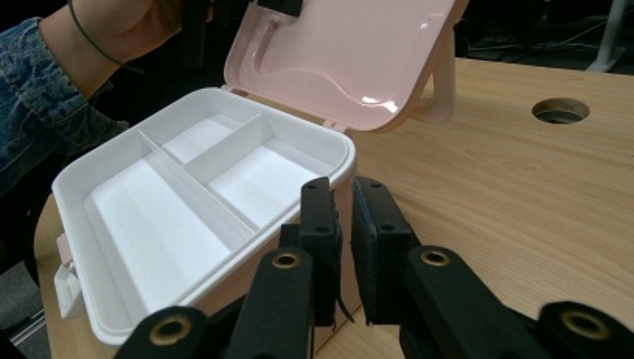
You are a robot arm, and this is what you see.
**If I'm looking through this camera, how far away is the spot at pixel (177,20)? (in inches) Format: JSON**
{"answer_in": 12.6}

**Can you tell how far the spot at pixel (400,286) is from the camera? (in inches) Format: JSON**
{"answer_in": 3.0}

**If I'm looking through this camera, how far away is the spot at pixel (457,98)? (in inches) Format: JSON**
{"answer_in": 16.8}

**how far the spot at pixel (457,98) from the spot at pixel (177,20)
(in inches) Format: JSON**
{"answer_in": 13.0}

**Tell me the distance between the camera and the spot at pixel (611,277). (in inches) Format: JSON**
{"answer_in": 9.0}

**Pick the farther one: the spot at pixel (507,14) or the spot at pixel (376,66). Format: JSON**
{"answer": "spot at pixel (507,14)"}

